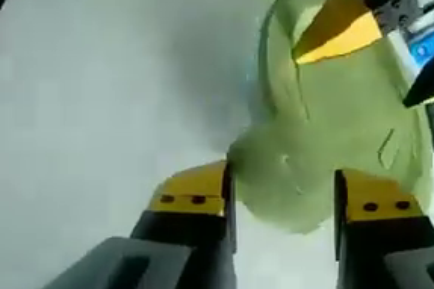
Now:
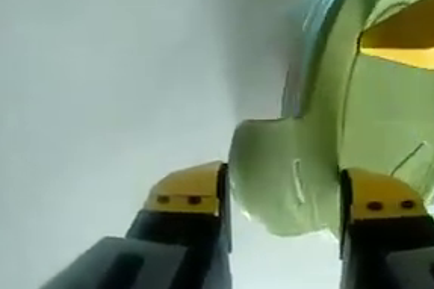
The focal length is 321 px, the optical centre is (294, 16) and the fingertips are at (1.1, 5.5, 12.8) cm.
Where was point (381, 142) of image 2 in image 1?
[358, 141]
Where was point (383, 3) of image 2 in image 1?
[300, 25]
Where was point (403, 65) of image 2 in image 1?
[332, 59]
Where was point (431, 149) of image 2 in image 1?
[405, 134]
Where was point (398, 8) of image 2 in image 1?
[311, 21]
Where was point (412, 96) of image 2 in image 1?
[365, 91]
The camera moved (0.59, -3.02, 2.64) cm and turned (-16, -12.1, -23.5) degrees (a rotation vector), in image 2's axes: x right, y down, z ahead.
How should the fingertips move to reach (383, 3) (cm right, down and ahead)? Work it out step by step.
In image 1: (300, 25)
Lens distortion: small
Without the rotation = (300, 25) rotated by (16, 12.1, 23.5) degrees = (383, -49)
Parallax in y = -49 - 3 = -52 px
Pixels from centre = -49 - 16 = -65 px
Depth = (focal length * move down - pixels from centre * move ahead) / parallax = (321 * (-3.02) - (-65) * 2.64) / (-52) = (-969.42 - (-171.6)) / (-52) = -797.82 / (-52) = 15.3 cm
Right of the camera: about 4.4 cm
Down from the camera: about -0.6 cm
From the fingertips = (right, down, depth) - fingertips = (4.4, -0.6, 15.3) - (1.1, 5.5, 12.8) = (3.3, -6.1, 2.5) cm
Between the fingers? no
